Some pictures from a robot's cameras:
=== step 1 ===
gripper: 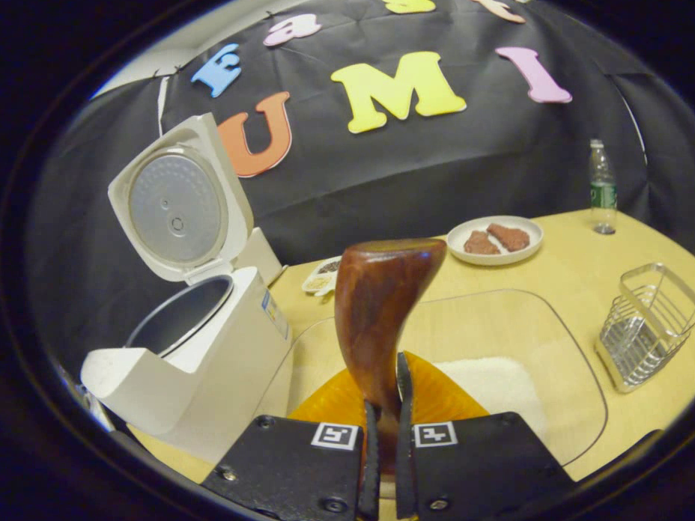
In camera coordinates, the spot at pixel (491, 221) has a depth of 49.2 centimeters.
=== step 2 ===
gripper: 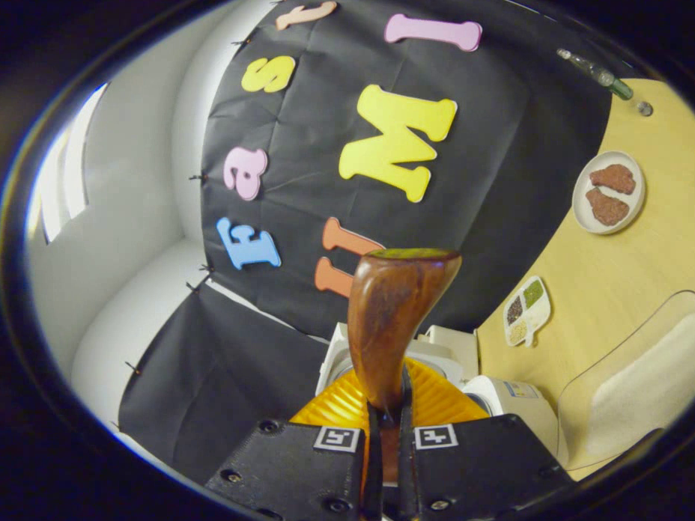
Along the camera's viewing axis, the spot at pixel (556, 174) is 41.6 centimeters out.
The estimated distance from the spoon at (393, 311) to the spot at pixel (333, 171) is 70.1 centimeters.
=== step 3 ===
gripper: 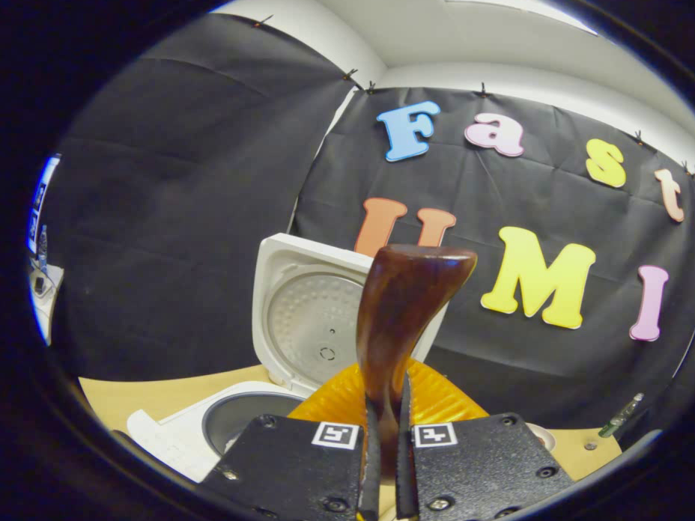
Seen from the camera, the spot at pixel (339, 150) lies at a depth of 83.2 centimeters.
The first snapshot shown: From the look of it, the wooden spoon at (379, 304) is 7.2 centimeters from the camera.
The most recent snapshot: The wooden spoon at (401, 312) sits 7.5 centimeters from the camera.
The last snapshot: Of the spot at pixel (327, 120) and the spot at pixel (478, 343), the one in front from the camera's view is the spot at pixel (478, 343).
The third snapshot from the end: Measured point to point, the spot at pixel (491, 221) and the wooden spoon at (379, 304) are 54.8 centimeters apart.
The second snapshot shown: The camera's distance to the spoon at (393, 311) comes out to 7.3 centimeters.
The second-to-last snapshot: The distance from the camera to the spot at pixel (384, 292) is 7.2 centimeters.
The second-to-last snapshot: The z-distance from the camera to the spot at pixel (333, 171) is 69.1 centimeters.
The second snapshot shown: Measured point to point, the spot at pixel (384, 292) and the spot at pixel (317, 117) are 76.3 centimeters apart.
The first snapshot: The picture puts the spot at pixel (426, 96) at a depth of 50.0 centimeters.
